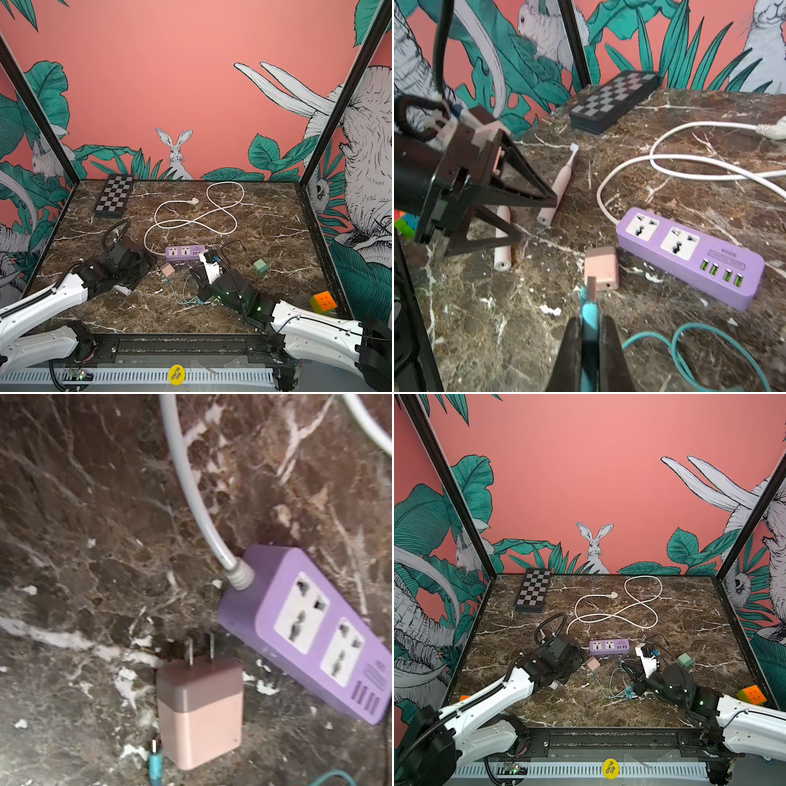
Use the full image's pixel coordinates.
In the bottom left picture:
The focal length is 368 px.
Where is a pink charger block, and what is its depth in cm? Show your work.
Pixel: (201, 720)
Edge pixels: (156, 713), (242, 710)
Size in the image = √((242 − 156)² + (713 − 710)²) = 86 px
True size ≈ 4.5 cm
Depth = focal length × true size ÷ size in the image = 368 × 4.5 ÷ 86 = 19.3 cm
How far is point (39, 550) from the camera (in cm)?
14.8
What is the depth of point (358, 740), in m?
0.33
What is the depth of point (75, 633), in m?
0.16
